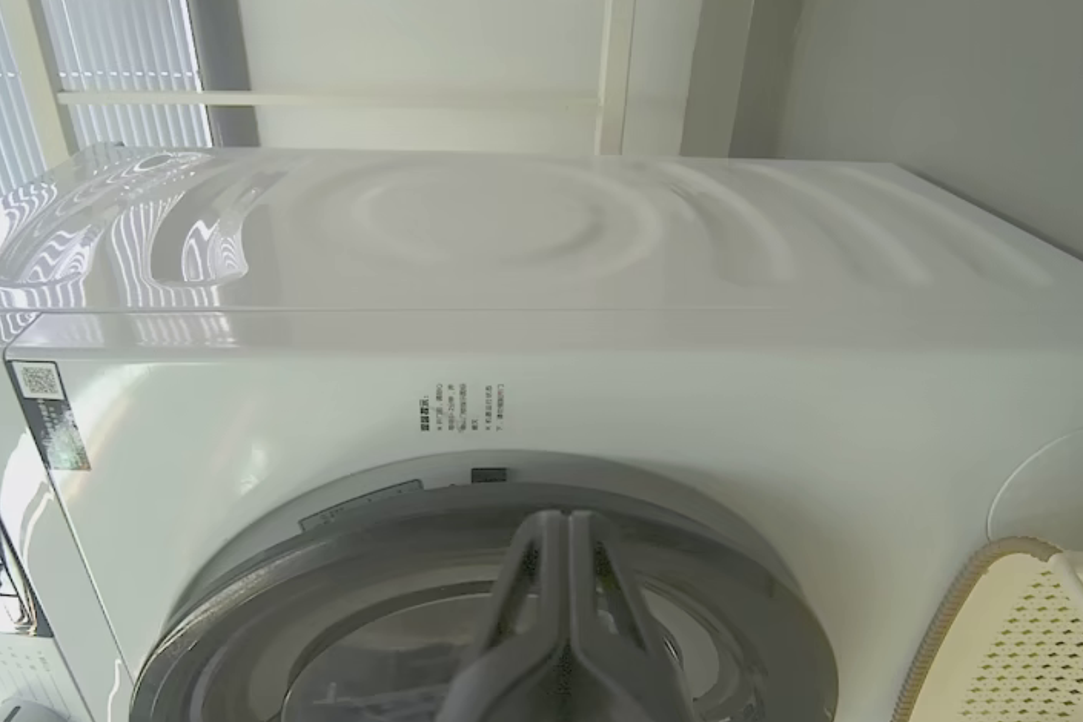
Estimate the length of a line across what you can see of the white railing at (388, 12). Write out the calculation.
Actual size ≈ 97.6 cm
Edges: (0, 12), (635, 12)
Size in pixels = 635 - 0 = 635 px
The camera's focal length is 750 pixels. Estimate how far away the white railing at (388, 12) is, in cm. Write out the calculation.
Distance from the camera = focal length · actual size / size in pixels = 750 · 97.6 / 635 = 115.3 cm
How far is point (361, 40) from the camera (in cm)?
124.3
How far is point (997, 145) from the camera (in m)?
0.689
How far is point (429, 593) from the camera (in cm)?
46.7
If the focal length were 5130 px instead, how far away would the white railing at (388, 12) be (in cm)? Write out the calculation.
Distance from the camera = focal length · actual size / size in pixels = 5130 · 97.6 / 635 = 788.5 cm
